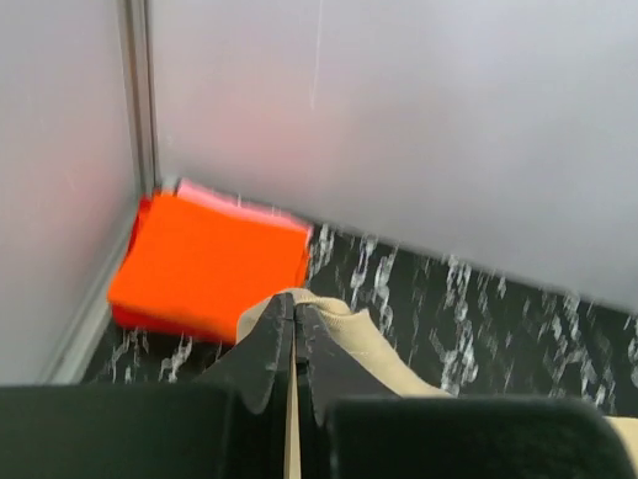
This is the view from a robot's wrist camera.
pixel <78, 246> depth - 623 mm
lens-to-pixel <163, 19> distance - 586 mm
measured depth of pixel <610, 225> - 729 mm
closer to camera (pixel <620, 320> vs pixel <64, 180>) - Pixel <64, 180>
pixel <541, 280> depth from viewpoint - 861 mm
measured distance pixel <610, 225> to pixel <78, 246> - 764 mm
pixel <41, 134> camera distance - 466 mm
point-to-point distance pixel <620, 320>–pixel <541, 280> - 157 mm
